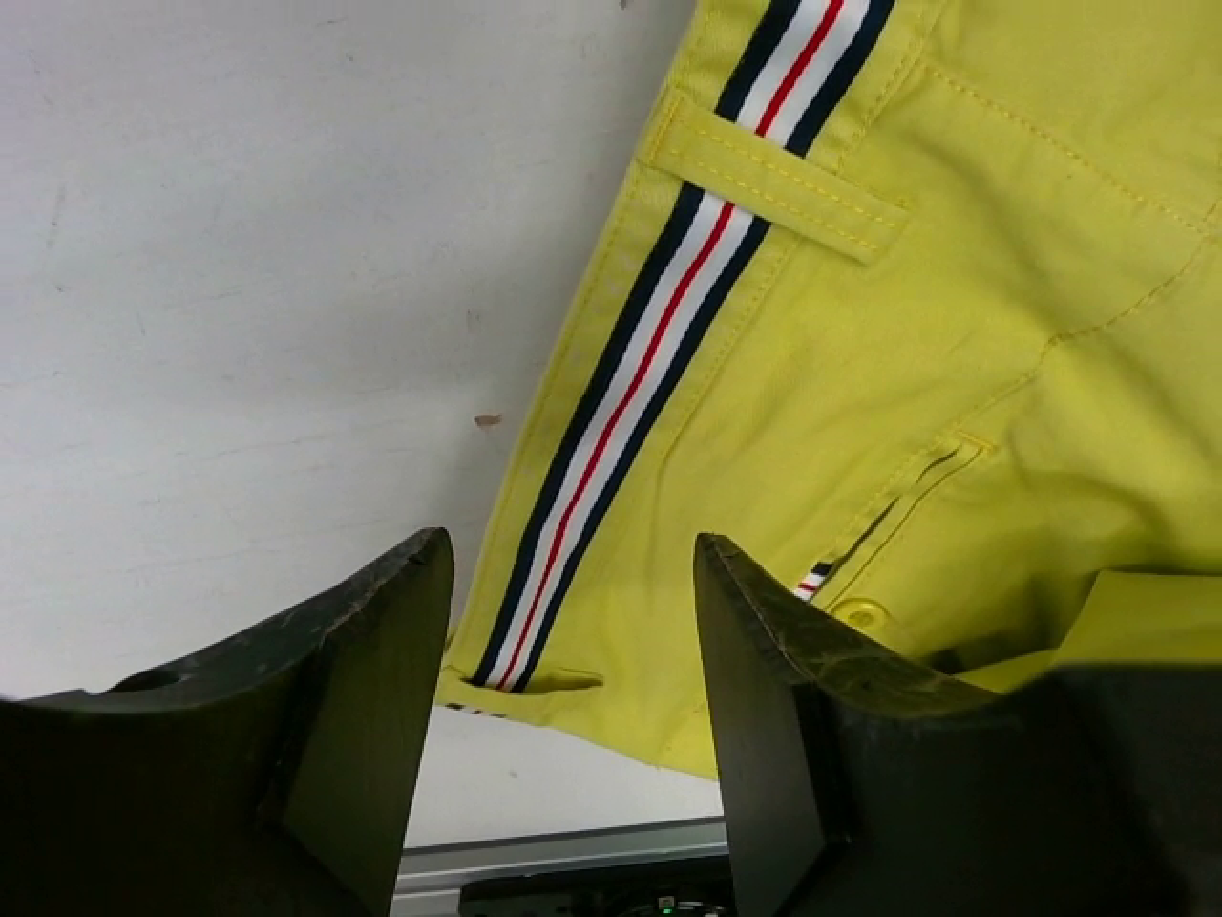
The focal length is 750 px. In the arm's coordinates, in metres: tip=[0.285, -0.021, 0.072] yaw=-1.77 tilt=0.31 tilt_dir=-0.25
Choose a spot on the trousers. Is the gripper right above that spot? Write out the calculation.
Trousers: pixel (917, 344)
Spot straight below the gripper: (572, 456)
Gap right in the image ≈ 0.077 m
Gap up in the image ≈ 0.027 m
Image right, in the arm's axes = (cos(yaw), sin(yaw)) = (cos(-1.77), sin(-1.77)) = (-0.198, -0.980)
Image up, in the arm's axes = (-sin(yaw), cos(yaw)) = (0.980, -0.198)
Move = gap right × image right + gap up × image up = 0.077 × (-0.198, -0.980) + 0.027 × (0.980, -0.198) = (0.011, -0.081) m
Target = tip + move = (0.285, -0.021) + (0.011, -0.081) = (0.296, -0.102) m
Distance to move = √(0.011² + (-0.081)²) = 0.082 m
Lined up (within 0.02 m)? 0.082 ≥ 0.02, so no
